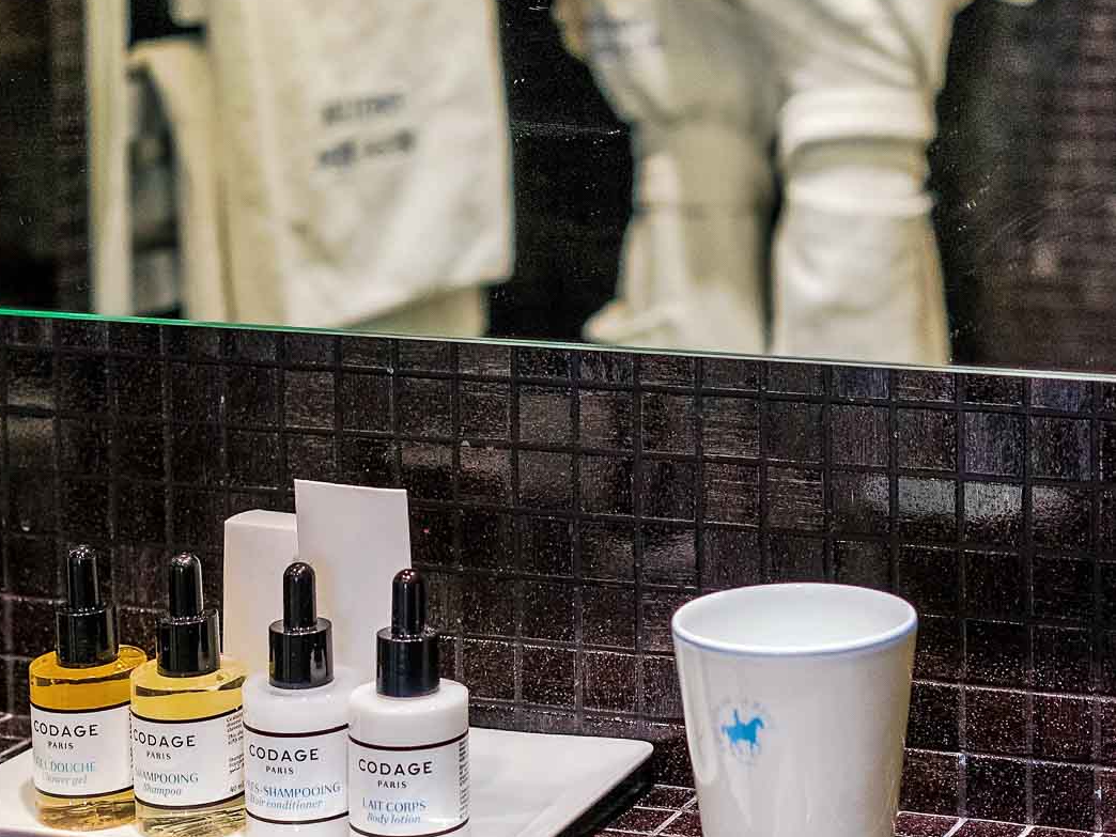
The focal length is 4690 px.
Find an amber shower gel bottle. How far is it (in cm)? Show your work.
Location: (83, 710)
Edges: (83, 549), (83, 831)
Span in the image = 831 − 549 = 282 px
Actual span ≈ 8.8 cm
Distance = focal length × actual span / span in the image = 4690 × 8.8 / 282 = 146.4 cm
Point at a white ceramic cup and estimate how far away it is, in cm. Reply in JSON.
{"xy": [796, 745], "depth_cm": 136.1}
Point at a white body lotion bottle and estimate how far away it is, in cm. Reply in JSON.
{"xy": [408, 747], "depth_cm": 140.8}
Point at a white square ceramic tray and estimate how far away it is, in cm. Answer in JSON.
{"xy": [505, 817], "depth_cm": 145.3}
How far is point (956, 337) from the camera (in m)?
1.413
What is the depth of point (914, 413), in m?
1.450
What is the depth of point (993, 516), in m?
1.446
